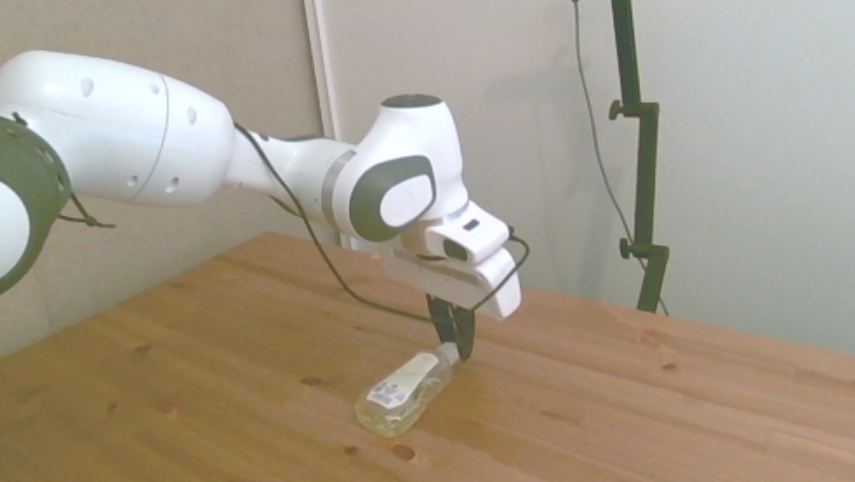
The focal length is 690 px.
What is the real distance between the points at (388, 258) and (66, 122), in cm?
48.8
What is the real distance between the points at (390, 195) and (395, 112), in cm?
9.4
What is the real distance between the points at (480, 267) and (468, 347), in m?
0.164
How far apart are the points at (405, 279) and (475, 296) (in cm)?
11.7
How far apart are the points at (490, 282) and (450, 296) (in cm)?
8.5
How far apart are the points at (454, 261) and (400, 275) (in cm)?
12.8
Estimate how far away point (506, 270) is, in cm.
74.6
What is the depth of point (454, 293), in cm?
79.9
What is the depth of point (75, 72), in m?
0.486
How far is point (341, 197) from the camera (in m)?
0.680
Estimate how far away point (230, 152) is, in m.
0.568
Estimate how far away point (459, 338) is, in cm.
84.1
